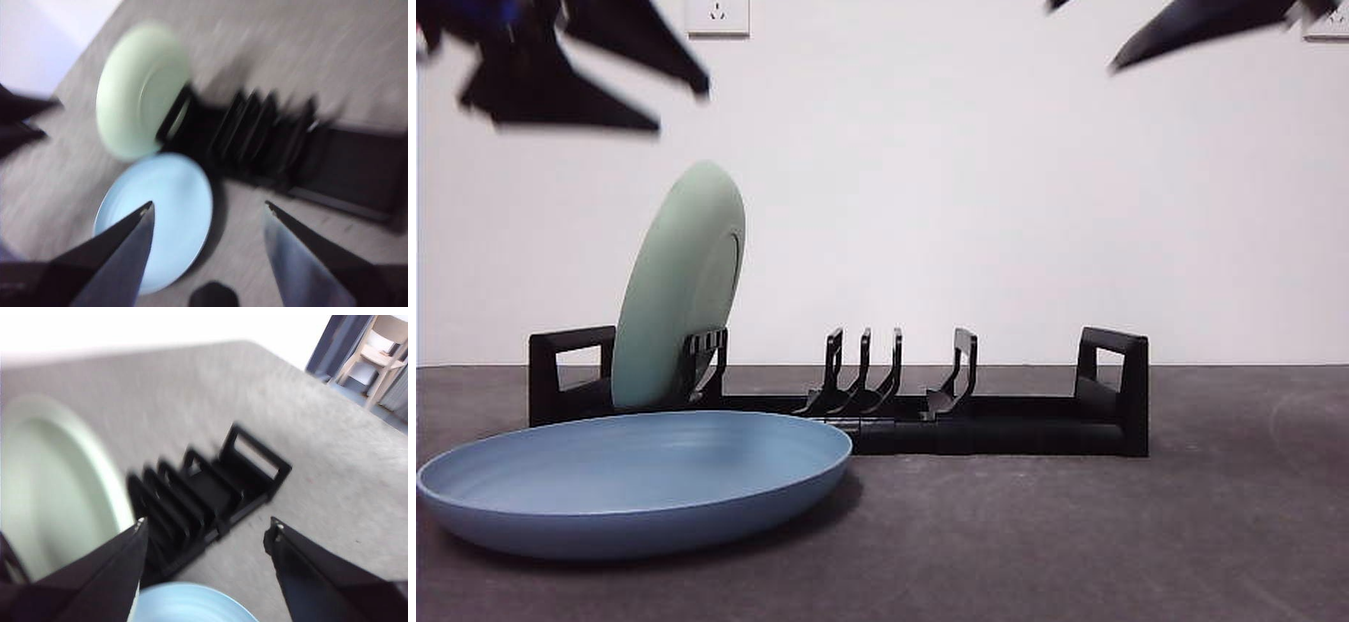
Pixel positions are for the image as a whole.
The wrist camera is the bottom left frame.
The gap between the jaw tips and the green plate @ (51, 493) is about 20.4 centimetres.
